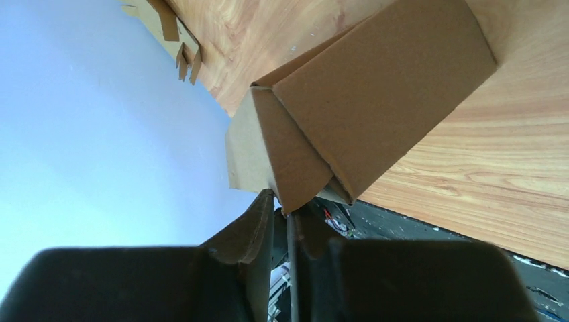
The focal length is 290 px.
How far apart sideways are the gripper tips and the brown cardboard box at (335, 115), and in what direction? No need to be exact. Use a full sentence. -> To be in line with the brown cardboard box at (335, 115), the fingertips should slide 1 inch right.
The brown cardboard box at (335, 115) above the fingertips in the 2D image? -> Yes.
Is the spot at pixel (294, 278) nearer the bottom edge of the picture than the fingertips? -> Yes.
